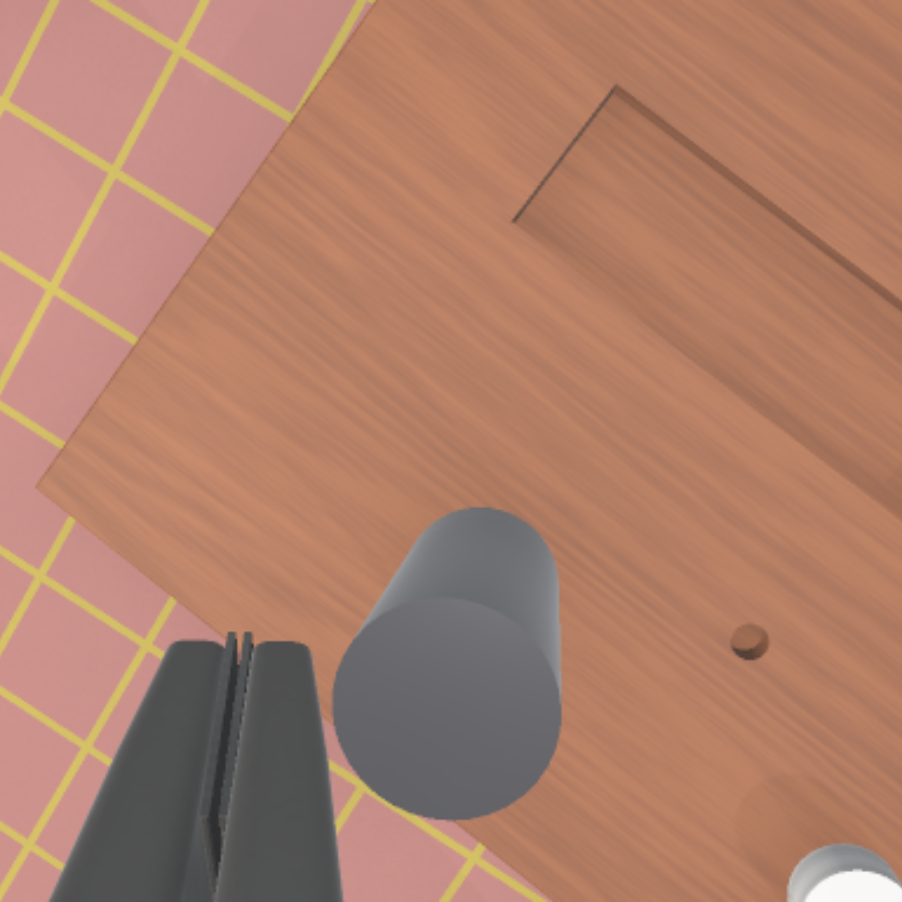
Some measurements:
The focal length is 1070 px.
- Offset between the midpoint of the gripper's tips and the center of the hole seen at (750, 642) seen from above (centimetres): 5.7
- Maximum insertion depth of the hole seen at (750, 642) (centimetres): 0.5
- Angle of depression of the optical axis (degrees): 82
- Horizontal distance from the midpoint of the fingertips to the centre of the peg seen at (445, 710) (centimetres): 1.7
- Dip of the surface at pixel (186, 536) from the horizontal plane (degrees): 0
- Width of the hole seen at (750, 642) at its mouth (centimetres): 0.6
